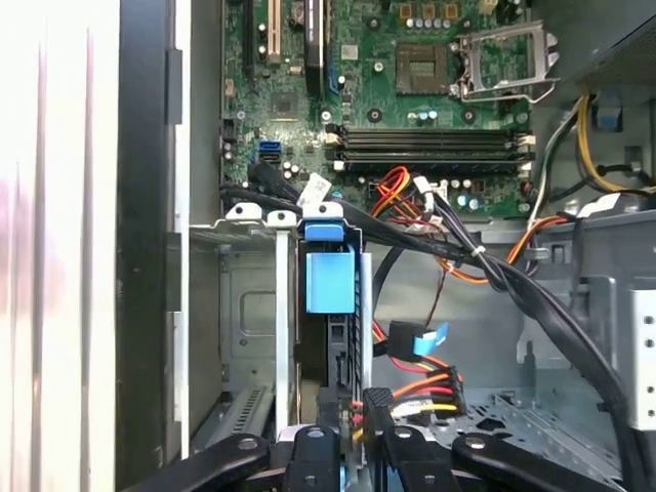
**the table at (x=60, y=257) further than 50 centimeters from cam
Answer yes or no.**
No.

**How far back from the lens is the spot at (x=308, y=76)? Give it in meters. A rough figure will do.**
0.27 meters.

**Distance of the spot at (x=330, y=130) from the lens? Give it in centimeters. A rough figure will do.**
30 centimeters.

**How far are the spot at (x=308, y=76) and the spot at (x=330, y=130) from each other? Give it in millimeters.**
43 millimeters.

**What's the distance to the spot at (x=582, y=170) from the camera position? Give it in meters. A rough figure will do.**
0.30 meters.

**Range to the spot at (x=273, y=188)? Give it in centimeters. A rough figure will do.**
26 centimeters.

